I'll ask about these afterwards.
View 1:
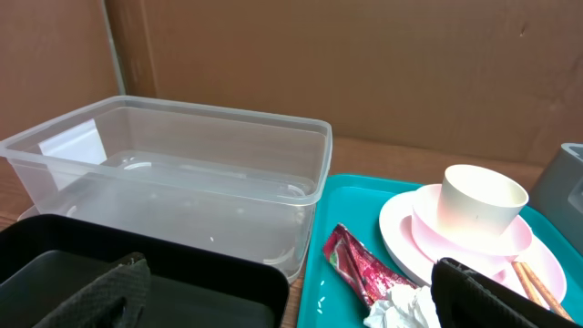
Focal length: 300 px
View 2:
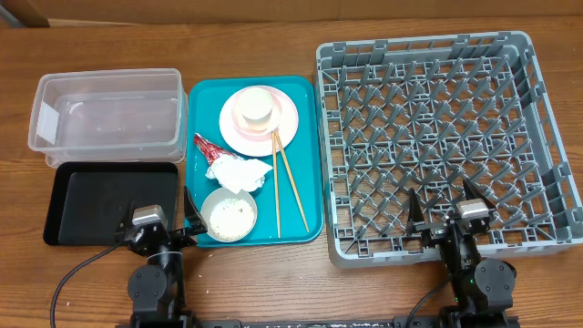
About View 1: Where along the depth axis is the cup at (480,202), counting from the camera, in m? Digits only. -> 0.273
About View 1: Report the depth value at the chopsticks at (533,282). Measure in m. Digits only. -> 0.271
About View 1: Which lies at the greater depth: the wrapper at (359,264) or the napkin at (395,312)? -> wrapper
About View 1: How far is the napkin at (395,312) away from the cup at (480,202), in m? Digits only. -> 0.140
